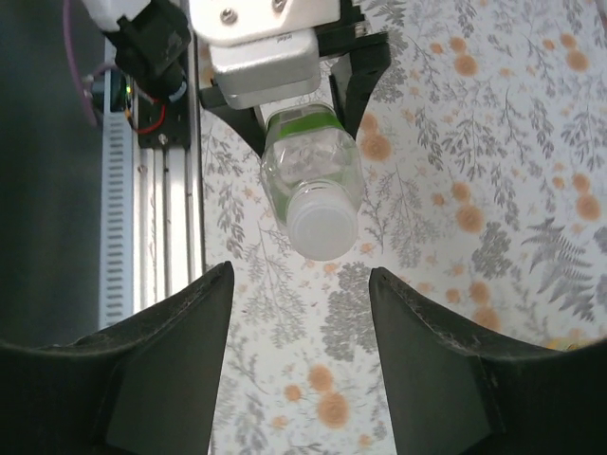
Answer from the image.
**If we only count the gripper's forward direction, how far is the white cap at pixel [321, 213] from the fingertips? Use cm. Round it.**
3

